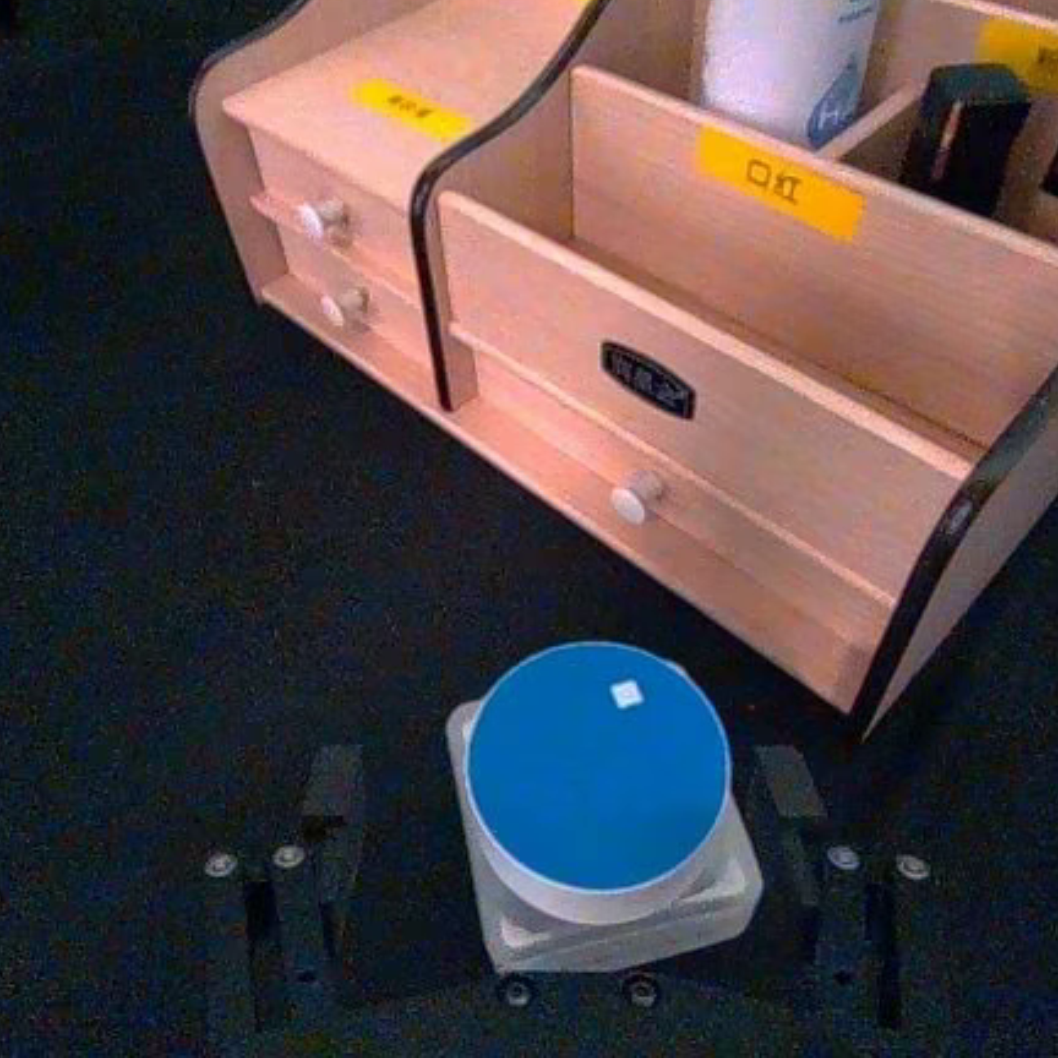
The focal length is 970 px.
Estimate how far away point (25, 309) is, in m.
0.397
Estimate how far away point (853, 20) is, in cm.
24.1
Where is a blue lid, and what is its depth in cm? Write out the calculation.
Location: (598, 762)
Opposite edges: (507, 675), (689, 857)
Apparent size = √((689 - 507)² + (857 - 675)²) = 257 px
True size ≈ 5.0 cm
Depth = focal length × true size / apparent size = 970 × 5.0 / 257 = 18.9 cm
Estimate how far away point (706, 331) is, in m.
0.224
